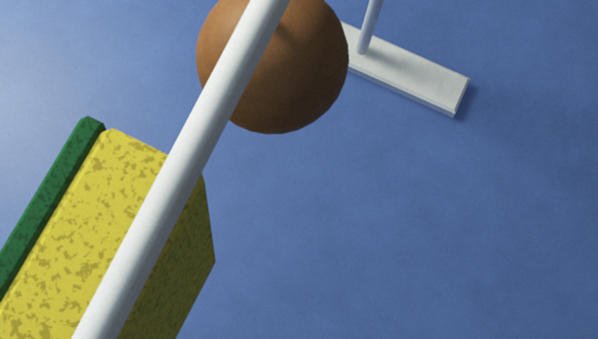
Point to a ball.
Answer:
[285,67]

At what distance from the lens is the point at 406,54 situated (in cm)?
64.6

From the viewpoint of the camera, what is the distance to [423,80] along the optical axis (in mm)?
641

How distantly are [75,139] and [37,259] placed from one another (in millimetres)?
30

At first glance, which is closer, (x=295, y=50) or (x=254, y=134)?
(x=295, y=50)

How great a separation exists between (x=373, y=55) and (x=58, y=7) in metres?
0.23

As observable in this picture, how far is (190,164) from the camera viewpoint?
0.652 ft

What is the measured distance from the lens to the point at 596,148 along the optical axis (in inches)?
25.48

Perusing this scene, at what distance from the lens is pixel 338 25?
242mm

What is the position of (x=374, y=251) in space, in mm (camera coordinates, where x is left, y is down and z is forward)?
(-52, 56, 616)

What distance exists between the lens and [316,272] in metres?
0.61

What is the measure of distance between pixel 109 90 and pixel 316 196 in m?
0.17

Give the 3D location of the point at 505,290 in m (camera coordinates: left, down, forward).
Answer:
(-0.142, 0.083, 0.614)

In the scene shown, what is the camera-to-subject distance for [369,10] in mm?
580

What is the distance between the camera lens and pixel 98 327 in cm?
18.7

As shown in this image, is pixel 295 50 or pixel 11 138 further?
pixel 11 138

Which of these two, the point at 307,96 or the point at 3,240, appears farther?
the point at 3,240

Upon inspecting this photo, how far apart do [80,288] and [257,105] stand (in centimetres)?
6.6
